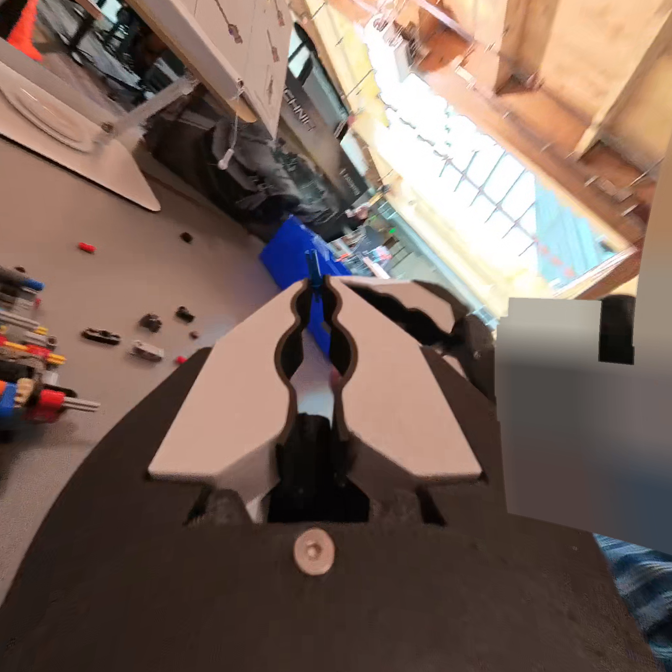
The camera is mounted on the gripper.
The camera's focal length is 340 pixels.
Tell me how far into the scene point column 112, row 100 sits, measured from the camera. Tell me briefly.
298 cm from the camera.
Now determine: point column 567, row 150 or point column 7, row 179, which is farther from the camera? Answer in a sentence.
Point column 567, row 150 is further away.
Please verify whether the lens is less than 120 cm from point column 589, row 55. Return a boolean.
False
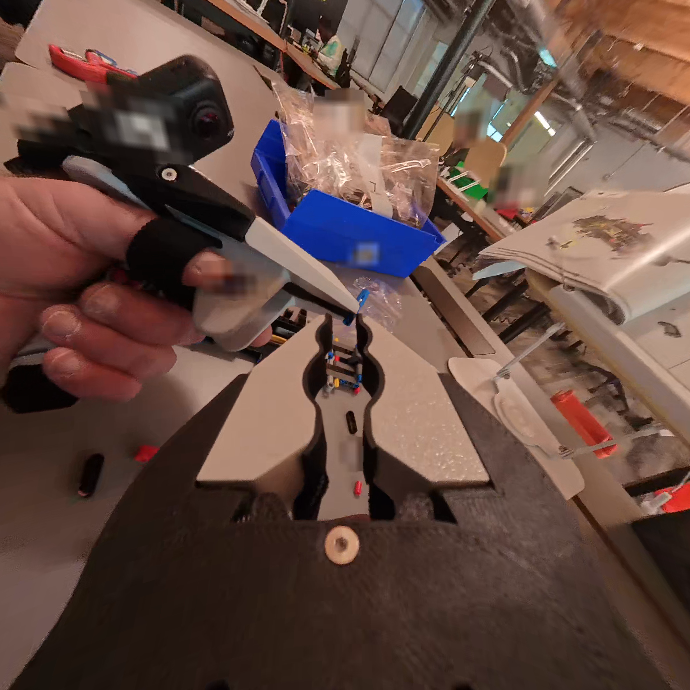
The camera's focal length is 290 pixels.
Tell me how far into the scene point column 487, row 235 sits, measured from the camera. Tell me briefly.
179 cm from the camera.
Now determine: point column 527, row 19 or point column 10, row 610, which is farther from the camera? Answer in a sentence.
Point column 527, row 19 is further away.
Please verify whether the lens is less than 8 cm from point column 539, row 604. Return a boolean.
True
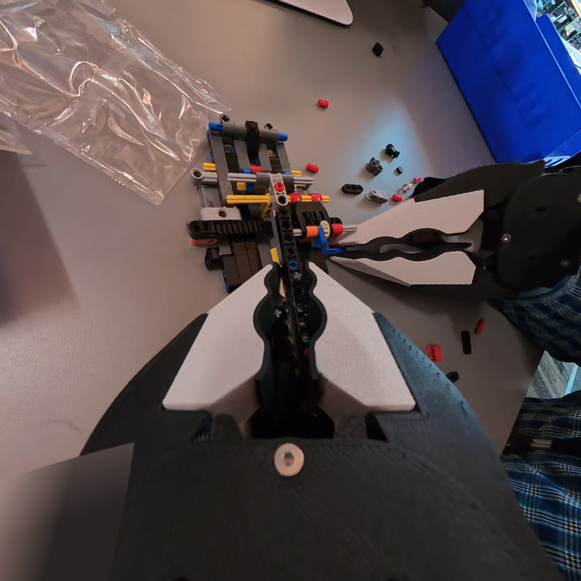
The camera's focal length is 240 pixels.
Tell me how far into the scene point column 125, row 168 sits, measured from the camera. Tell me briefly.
14 cm from the camera.
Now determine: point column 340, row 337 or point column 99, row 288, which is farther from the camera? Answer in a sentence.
Point column 99, row 288 is further away.
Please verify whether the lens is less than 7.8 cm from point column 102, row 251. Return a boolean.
False
